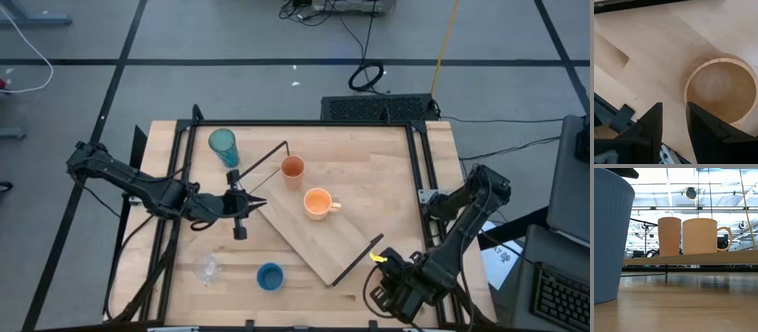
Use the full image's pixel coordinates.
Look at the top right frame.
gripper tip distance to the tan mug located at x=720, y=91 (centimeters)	14.9
